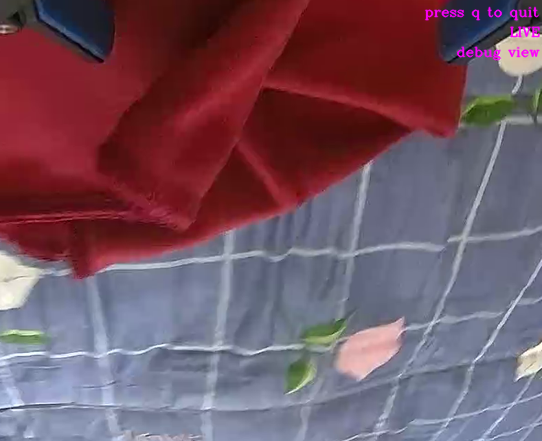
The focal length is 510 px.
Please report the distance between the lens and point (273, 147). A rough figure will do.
19 cm
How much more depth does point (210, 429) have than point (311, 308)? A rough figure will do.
7 cm
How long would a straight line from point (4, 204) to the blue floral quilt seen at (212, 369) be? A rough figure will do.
16 cm
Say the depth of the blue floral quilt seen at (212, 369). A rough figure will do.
30 cm
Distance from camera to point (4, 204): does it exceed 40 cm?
No
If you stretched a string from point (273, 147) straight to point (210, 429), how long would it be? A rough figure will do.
24 cm
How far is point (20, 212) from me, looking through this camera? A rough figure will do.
19 cm
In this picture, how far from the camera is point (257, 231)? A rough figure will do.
24 cm
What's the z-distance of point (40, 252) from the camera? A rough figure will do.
21 cm
